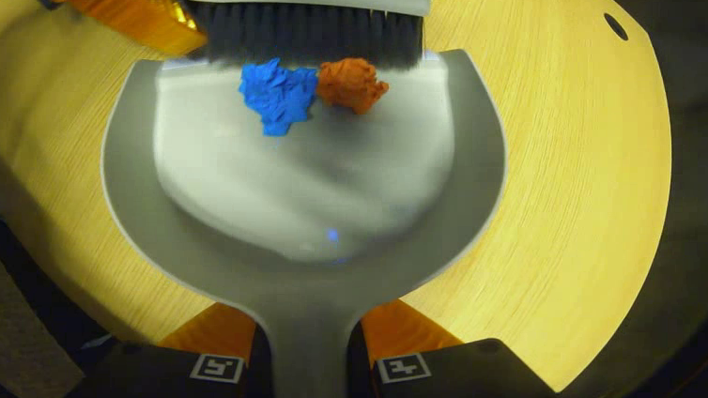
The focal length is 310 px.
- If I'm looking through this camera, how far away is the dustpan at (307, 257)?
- About 16.1 cm from the camera.
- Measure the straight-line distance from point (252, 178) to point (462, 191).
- About 11.7 cm.
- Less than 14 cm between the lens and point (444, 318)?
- no
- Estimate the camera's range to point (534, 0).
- Roughly 23.1 cm from the viewpoint.
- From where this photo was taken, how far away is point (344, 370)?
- Close to 9.0 cm.
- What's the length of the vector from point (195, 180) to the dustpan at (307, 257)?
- Around 8.1 cm.
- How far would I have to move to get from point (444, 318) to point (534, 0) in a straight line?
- About 38.1 cm.
